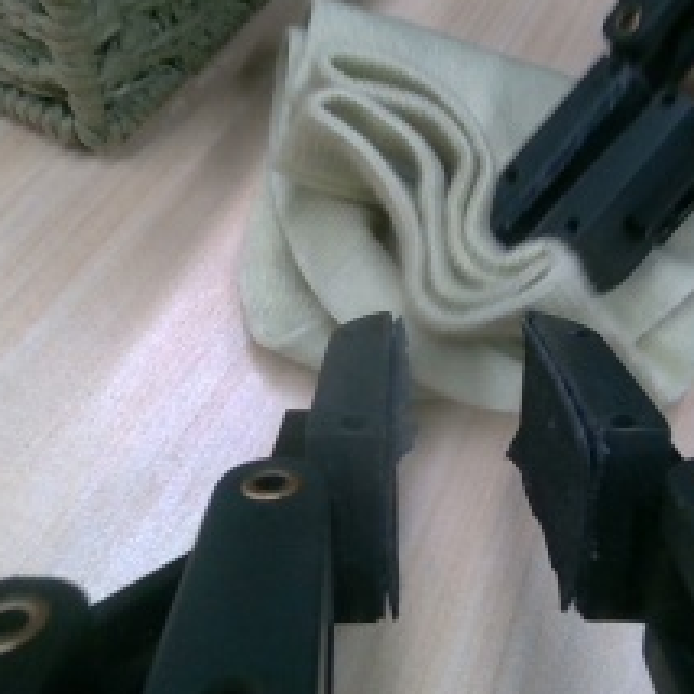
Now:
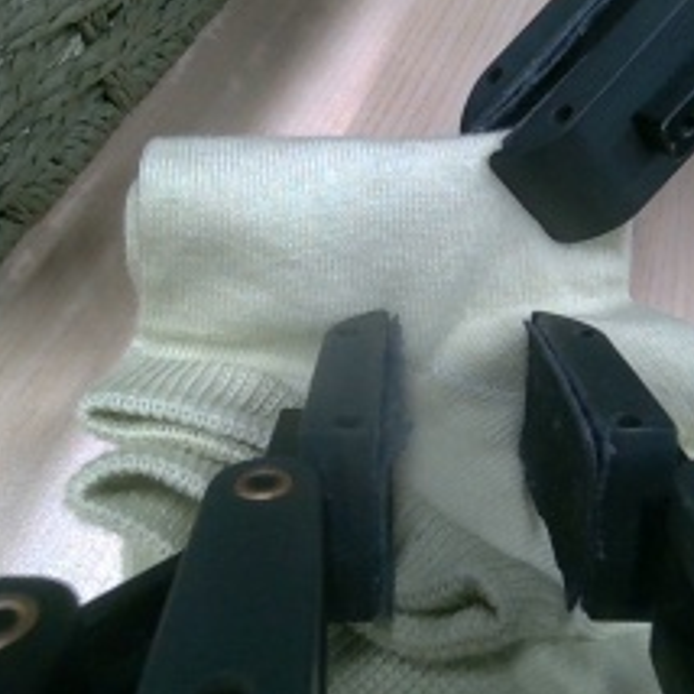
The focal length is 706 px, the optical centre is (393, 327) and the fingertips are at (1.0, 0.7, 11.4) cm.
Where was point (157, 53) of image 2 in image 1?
out of view
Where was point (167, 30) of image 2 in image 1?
out of view
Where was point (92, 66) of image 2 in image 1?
out of view
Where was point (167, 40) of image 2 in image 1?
out of view
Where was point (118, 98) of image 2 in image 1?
out of view
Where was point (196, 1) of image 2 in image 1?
out of view
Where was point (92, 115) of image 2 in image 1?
[232, 6]
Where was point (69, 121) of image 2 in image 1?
[220, 6]
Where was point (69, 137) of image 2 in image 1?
[218, 19]
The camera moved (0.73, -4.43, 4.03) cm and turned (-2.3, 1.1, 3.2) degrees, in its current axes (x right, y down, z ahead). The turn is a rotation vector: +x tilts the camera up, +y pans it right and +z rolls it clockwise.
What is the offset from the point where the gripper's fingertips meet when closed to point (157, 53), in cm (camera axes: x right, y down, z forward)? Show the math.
Same point in image 1: out of view, so can't triangulate
Depth by eye ~ 13.7 cm
Right of the camera = (x - centre x) * depth / focal length = (157 - 393) * 13.7 / 706 = -4.6 cm
Down from the camera = (y - centre y) * depth / focal length = (53 - 327) * 13.7 / 706 = -5.3 cm
From the fingertips = (right, down, depth) - fingertips = (-4.6, -5.3, 13.7) - (1.0, 0.7, 11.4) = (-5.6, -6.0, 2.3) cm
If I closed now, would that point be between the fingertips? no
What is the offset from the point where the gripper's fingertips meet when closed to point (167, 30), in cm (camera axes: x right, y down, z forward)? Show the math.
Same point in image 1: out of view, so can't triangulate
Depth by eye ~ 13.7 cm
Right of the camera = (x - centre x) * depth / focal length = (167 - 393) * 13.7 / 706 = -4.4 cm
Down from the camera = (y - centre y) * depth / focal length = (30 - 327) * 13.7 / 706 = -5.8 cm
From the fingertips = (right, down, depth) - fingertips = (-4.4, -5.8, 13.7) - (1.0, 0.7, 11.4) = (-5.4, -6.5, 2.3) cm
If I closed now, would that point be between the fingertips? no
